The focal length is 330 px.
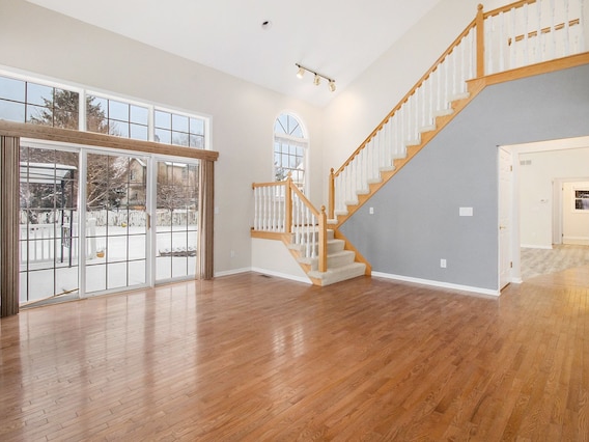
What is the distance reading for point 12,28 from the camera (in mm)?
3984

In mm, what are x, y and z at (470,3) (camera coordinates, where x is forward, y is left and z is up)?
(6166, -3257, 4025)

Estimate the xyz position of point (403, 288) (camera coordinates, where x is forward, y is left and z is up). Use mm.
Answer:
(5165, -1696, -1052)

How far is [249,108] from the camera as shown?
6.61m

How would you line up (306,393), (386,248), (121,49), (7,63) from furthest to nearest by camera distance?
(386,248), (121,49), (7,63), (306,393)

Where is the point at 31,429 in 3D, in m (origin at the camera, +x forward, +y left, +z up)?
(1.87, 1.47, -1.16)

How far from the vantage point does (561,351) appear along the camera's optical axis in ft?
9.40

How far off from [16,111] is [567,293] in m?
7.79

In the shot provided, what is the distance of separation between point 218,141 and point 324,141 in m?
3.14

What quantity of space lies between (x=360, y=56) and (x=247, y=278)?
5207mm

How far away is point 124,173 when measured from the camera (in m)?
5.01

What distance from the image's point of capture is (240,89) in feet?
21.1

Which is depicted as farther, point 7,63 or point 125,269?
point 125,269

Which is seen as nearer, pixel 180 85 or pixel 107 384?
pixel 107 384

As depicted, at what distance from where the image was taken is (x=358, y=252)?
6.37 meters

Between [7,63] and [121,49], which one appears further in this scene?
[121,49]

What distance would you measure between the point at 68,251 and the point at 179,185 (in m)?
1.88

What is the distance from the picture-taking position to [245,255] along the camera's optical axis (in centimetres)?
656

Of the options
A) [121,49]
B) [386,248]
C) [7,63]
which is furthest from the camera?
[386,248]

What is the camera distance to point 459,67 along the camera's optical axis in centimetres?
595

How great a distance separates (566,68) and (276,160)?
500 cm

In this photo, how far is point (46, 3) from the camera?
417 cm

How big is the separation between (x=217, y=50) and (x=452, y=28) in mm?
4462
